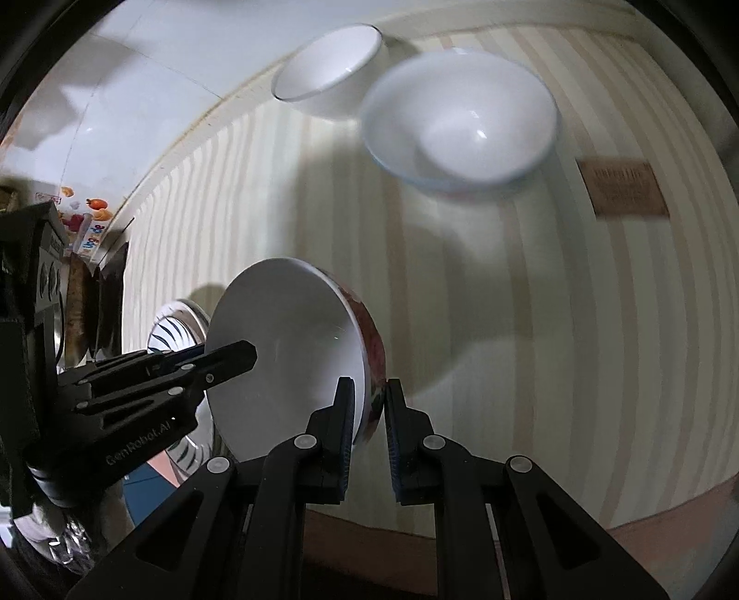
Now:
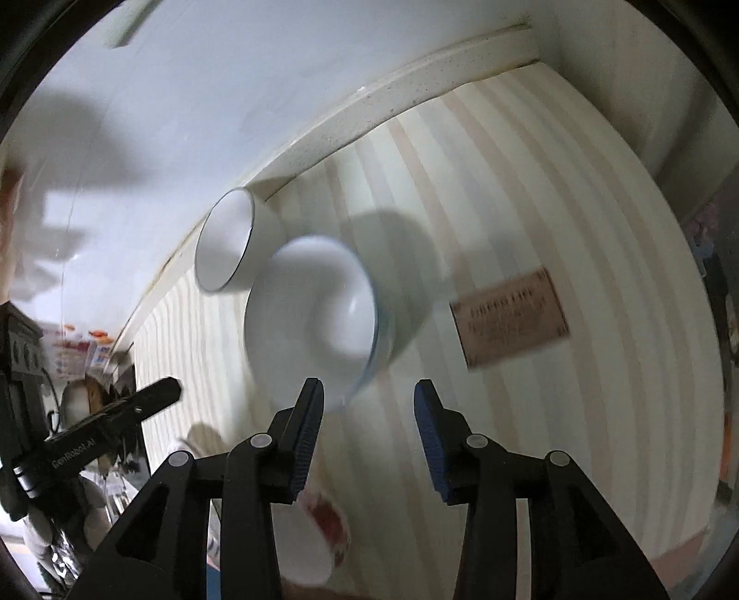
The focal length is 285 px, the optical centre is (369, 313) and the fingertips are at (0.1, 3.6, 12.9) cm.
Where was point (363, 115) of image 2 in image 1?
[490, 14]
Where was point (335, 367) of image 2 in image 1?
[449, 181]
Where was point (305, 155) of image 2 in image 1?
[424, 26]
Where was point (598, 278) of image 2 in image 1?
[683, 186]
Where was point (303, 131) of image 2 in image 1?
[434, 5]
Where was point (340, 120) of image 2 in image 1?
[470, 9]
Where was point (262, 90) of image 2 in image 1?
out of view
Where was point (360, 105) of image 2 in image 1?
[491, 5]
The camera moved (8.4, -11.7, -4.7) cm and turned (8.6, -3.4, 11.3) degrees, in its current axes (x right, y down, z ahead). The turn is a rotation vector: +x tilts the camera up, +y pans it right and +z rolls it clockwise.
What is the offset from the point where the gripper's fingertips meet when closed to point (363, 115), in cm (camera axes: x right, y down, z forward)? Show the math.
Match in image 1: (490, 14)
Lens distortion: too large to triangulate
Depth ≈ 24.2 cm
Right of the camera ≈ -0.6 cm
Down from the camera ≈ -20.4 cm
Offset = (right, down, depth) − fingertips = (-0.6, -20.4, 24.2) − (0.1, 3.6, 12.9) = (-0.7, -24.0, 11.3) cm
Would the fingertips close on that exact spot? no
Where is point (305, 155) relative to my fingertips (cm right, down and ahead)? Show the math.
Match in image 1: (424, 26)
Lens distortion: too large to triangulate
Depth ≈ 27.5 cm
Right of the camera ≈ -7.1 cm
Down from the camera ≈ -17.5 cm
Offset = (right, down, depth) − fingertips = (-7.1, -17.5, 27.5) − (0.1, 3.6, 12.9) = (-7.2, -21.1, 14.6) cm
Would the fingertips close on that exact spot? no
